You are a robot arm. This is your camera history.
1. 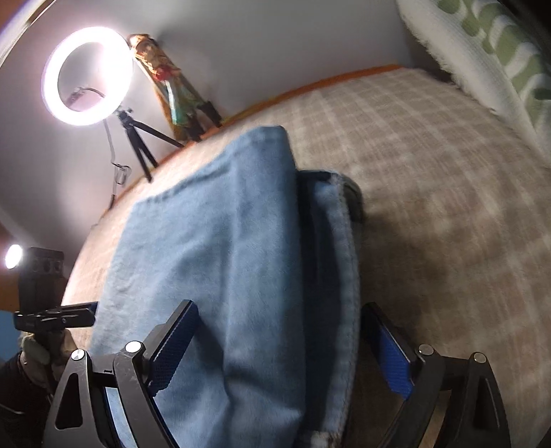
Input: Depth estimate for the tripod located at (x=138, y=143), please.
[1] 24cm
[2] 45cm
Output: 2
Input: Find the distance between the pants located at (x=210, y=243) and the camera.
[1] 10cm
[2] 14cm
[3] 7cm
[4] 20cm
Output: 2
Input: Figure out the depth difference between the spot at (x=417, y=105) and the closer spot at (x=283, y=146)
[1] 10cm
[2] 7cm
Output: 2
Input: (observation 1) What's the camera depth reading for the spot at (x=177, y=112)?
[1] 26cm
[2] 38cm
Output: 2
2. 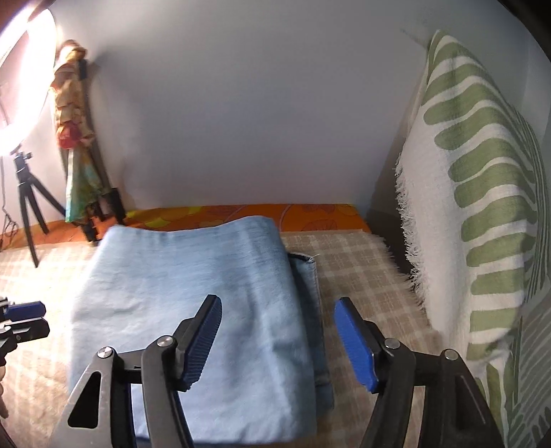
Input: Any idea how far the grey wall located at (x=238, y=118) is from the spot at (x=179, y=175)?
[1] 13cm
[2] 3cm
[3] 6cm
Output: 1
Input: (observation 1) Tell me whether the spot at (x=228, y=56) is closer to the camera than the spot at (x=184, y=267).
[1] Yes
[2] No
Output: 2
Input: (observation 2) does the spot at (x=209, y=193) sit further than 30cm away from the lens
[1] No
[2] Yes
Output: 2
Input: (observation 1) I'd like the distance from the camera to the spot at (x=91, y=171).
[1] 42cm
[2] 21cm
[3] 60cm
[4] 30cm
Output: 3
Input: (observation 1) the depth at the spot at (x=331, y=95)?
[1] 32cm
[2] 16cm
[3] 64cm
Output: 1
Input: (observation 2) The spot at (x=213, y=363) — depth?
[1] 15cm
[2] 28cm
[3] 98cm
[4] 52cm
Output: 1
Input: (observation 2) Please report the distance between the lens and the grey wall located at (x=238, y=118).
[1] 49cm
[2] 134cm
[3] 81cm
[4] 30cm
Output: 4
